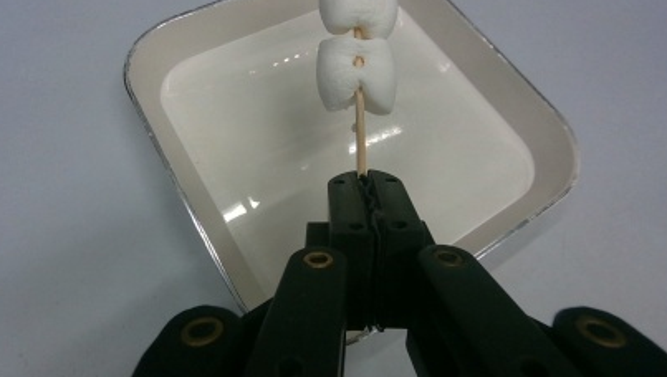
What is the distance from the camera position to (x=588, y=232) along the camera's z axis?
0.156 meters

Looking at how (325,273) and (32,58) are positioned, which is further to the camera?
(32,58)

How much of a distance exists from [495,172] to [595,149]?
0.056m

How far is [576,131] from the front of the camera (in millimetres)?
177

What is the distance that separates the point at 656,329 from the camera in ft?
0.466

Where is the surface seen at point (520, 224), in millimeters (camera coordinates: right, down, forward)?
(69, 13, 134)

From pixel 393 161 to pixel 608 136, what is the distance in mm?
112

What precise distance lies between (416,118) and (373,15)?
0.080m

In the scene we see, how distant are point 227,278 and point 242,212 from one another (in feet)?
0.113

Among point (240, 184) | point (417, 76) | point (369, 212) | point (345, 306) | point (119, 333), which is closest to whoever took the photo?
point (345, 306)

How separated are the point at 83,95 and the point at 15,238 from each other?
6.6 cm

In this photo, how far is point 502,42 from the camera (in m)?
0.196

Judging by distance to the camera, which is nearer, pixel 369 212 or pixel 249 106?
pixel 369 212

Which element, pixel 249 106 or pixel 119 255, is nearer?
pixel 119 255

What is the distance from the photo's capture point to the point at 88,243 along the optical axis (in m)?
0.132

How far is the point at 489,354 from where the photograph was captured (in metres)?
0.049

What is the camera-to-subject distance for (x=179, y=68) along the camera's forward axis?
0.164 meters

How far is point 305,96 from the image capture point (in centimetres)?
16.6

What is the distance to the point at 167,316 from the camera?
125 mm

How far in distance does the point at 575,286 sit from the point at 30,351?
20.1 centimetres

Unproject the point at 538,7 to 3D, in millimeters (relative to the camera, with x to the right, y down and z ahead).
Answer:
(120, -106, 210)

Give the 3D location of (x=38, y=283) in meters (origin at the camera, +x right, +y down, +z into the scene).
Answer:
(-0.105, 0.034, 0.125)

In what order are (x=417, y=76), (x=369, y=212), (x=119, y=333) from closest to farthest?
(x=369, y=212) → (x=119, y=333) → (x=417, y=76)
